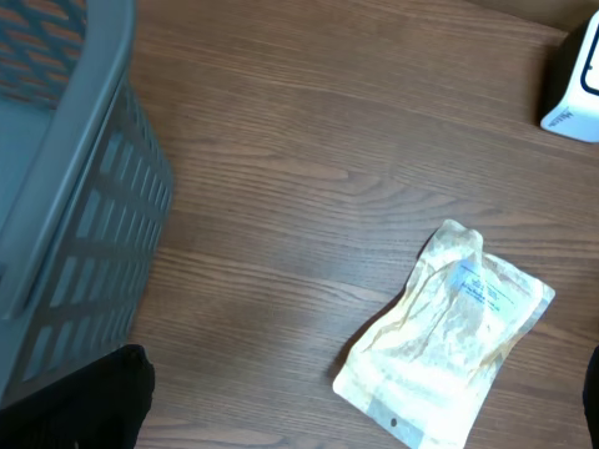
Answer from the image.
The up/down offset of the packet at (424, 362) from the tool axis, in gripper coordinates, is 24 cm down.
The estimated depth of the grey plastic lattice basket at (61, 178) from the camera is 16 cm.
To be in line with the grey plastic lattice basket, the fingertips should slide 11 cm to the left.
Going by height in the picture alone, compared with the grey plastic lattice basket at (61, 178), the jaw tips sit lower.
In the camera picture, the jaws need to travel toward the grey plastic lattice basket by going up.
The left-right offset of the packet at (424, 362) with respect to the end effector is 8 cm to the right.
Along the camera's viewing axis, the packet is 41 cm out.
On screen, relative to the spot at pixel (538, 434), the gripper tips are higher.
